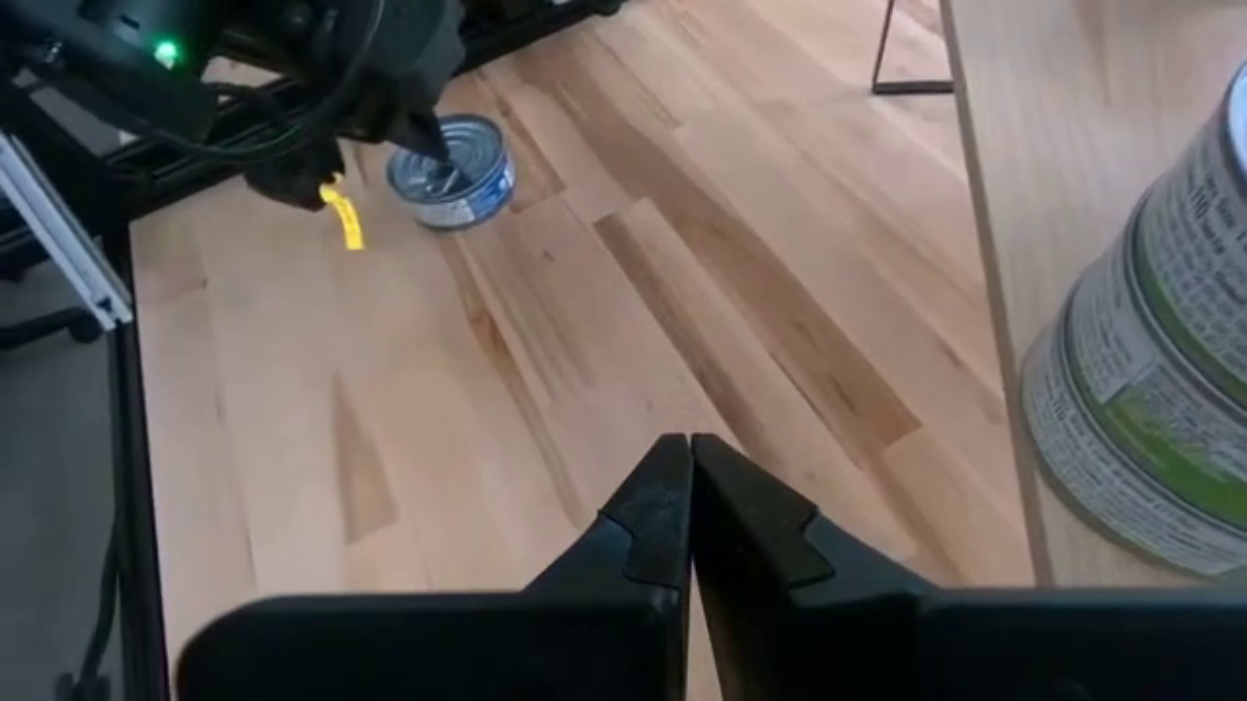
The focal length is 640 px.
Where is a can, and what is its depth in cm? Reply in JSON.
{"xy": [456, 193], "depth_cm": 44.1}
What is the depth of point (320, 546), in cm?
34.5
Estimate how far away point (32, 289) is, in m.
1.74
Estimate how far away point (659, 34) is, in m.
0.54
